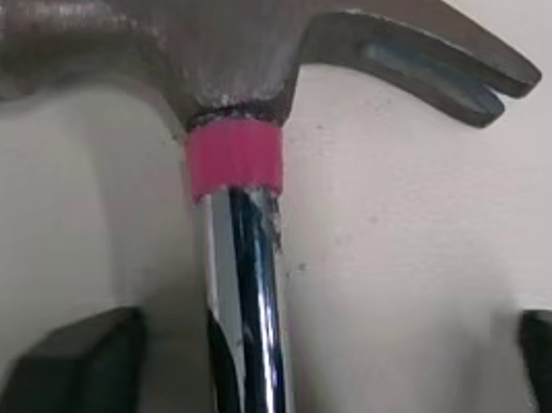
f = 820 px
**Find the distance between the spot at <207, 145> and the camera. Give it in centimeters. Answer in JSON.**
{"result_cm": 9.5}

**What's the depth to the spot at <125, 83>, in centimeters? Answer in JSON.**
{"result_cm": 10.7}

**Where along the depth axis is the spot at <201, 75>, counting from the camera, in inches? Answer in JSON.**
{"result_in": 3.7}

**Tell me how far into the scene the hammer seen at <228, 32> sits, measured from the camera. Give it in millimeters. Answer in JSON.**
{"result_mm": 97}

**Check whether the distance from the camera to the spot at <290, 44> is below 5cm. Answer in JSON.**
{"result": false}

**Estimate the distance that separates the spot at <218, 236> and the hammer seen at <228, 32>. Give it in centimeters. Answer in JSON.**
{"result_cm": 2.4}

